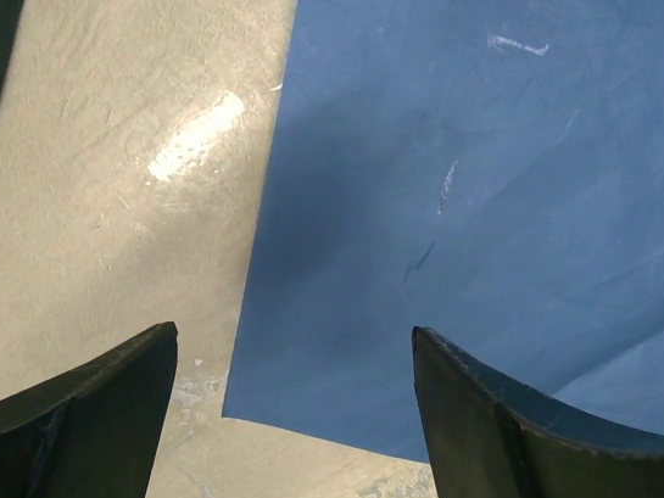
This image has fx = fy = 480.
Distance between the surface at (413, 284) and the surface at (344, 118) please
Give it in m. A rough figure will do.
Around 0.07 meters

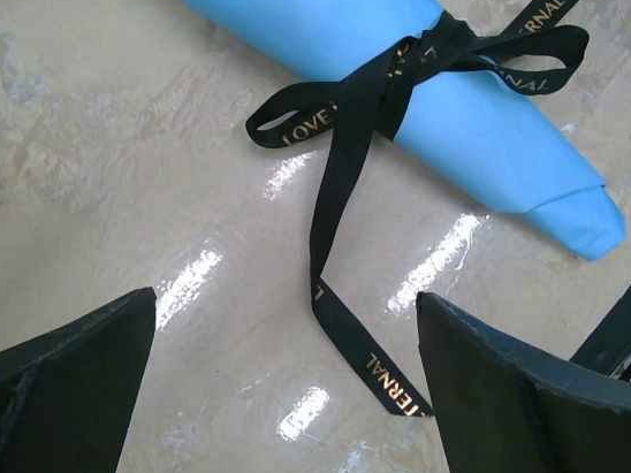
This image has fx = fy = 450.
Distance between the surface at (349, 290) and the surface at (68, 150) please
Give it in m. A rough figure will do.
Around 0.22 meters

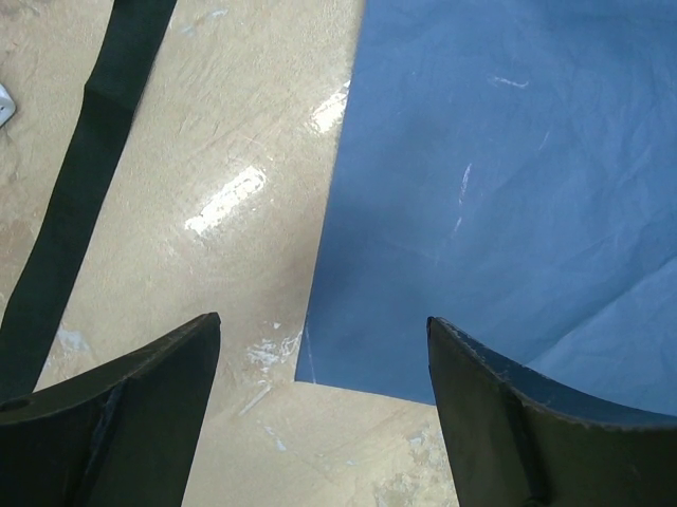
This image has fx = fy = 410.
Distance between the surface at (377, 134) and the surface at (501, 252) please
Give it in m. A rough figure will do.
Around 0.09 meters

